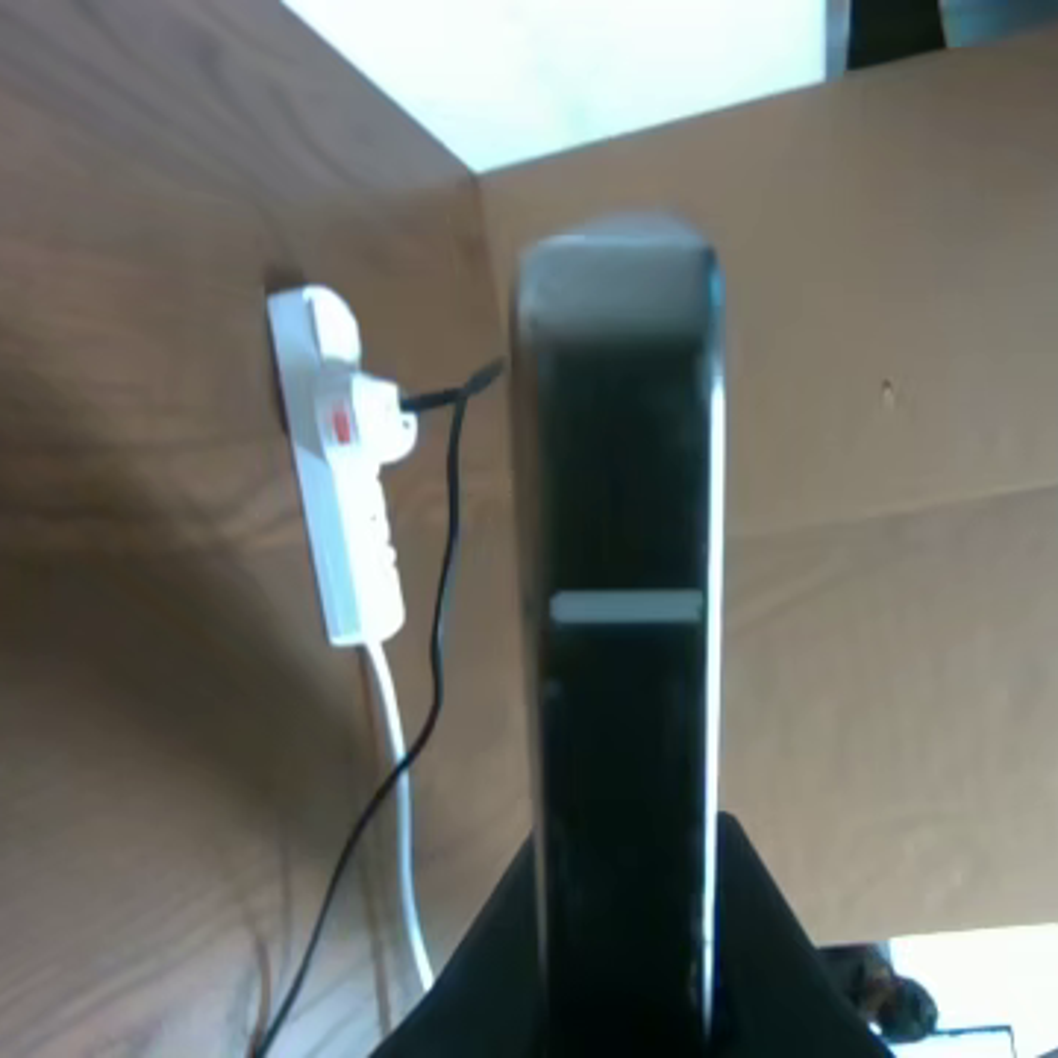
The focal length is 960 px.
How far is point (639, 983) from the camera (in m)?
0.066
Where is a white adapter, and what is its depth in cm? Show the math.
Location: (348, 421)
Edges: (326, 288), (391, 632)
Apparent size = sqrt((391 - 326)^2 + (632 - 288)^2) = 350 px
Actual size ≈ 20.6 cm
Depth = focal length * actual size / apparent size = 960 * 20.6 / 350 = 56.5 cm
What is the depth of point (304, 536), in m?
0.540
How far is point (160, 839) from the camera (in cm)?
39.2
